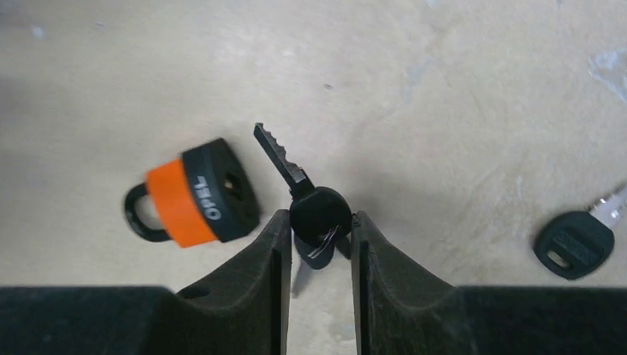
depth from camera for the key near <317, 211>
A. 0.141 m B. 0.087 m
A
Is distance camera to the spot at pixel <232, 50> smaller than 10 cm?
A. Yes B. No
B
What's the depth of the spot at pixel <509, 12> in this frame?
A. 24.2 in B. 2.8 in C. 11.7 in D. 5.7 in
D
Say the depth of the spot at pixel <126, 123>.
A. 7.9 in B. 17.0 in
A
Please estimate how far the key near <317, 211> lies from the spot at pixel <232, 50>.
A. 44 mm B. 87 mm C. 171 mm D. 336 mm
B
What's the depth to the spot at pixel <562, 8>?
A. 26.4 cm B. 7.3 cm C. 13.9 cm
C
